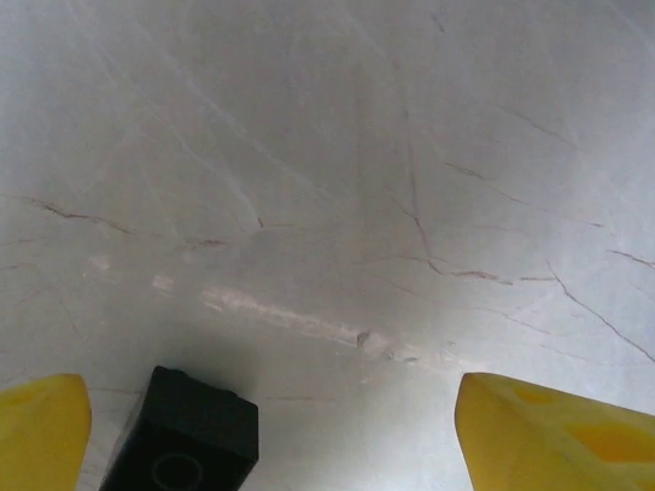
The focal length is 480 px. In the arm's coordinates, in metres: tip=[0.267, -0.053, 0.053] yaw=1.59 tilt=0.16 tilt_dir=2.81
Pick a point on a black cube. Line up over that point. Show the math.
Black cube: pixel (187, 454)
Going straight down, the gripper lands at: (262, 308)
Gap right in the picture ≈ -0.021 m
Gap up in the picture ≈ -0.029 m
Picture right, in the arm's axes = (cos(yaw), sin(yaw)) = (cos(1.59), sin(1.59)) = (-0.019, 1.000)
Picture up, in the arm's axes = (-sin(yaw), cos(yaw)) = (-1.000, -0.019)
Move = gap right × picture right + gap up × picture up = -0.021 × (-0.019, 1.000) + (-0.029) × (-1.000, -0.019) = (0.029, -0.020) m
New position = tip + move = (0.267, -0.053) + (0.029, -0.020) = (0.296, -0.073) m
Length of the move = √(0.029² + (-0.020)²) = 0.035 m
Lined up before the move (within 0.02 m)? 0.035 ≥ 0.02, so no
